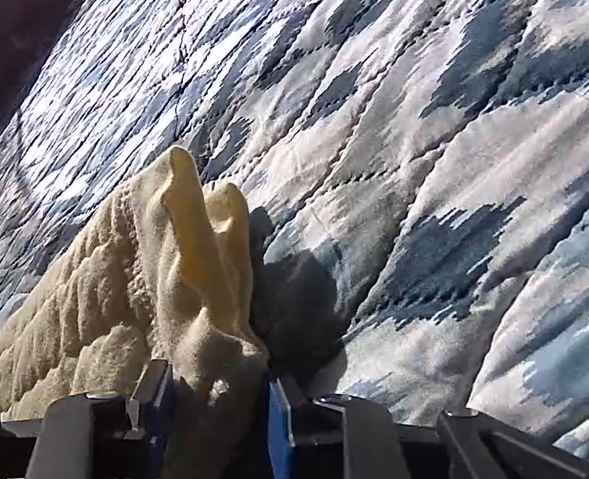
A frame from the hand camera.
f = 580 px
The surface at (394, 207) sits 15 centimeters from the camera.
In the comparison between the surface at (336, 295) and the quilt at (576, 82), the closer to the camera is the quilt at (576, 82).
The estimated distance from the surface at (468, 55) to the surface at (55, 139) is 42 centimeters.
